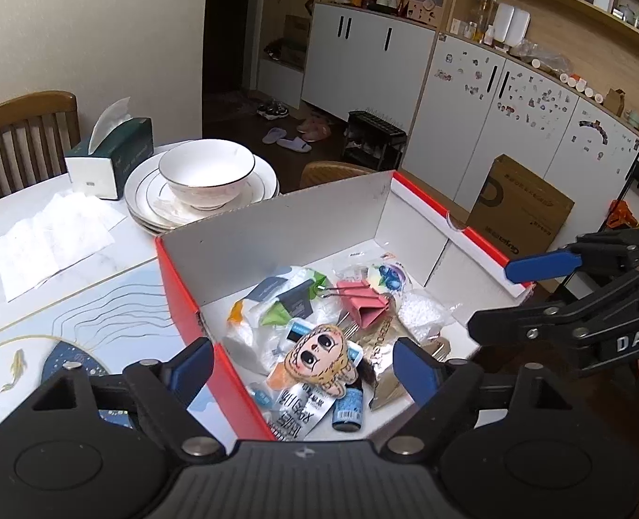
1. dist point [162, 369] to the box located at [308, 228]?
29.1 centimetres
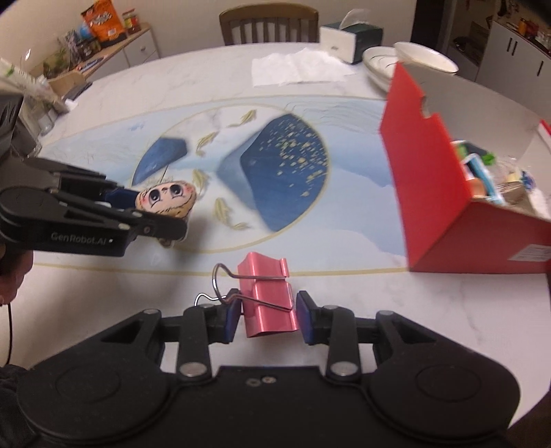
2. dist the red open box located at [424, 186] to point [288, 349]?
17.7 centimetres
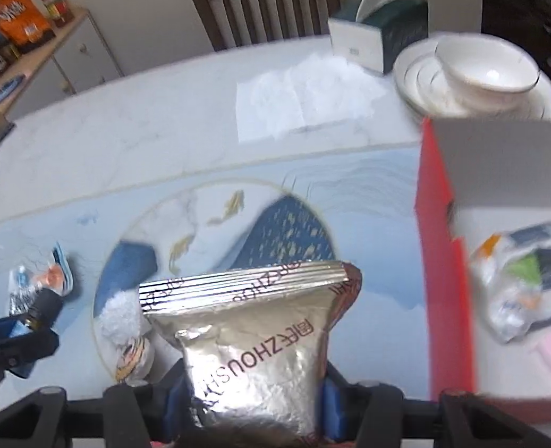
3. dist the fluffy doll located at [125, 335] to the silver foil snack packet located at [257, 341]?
24.1 centimetres
